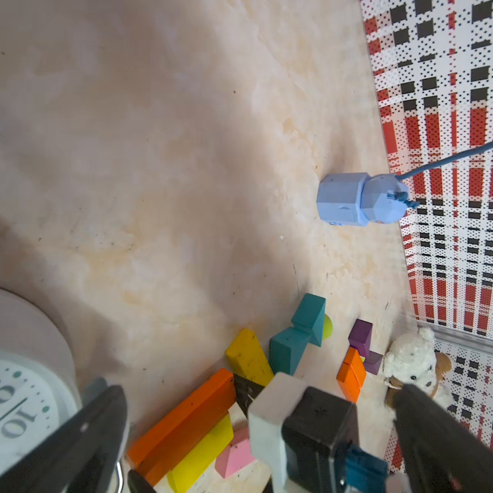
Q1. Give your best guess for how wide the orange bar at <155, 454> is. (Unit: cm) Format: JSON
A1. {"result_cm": 3.3}

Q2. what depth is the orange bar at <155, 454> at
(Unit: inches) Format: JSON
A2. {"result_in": 7.6}

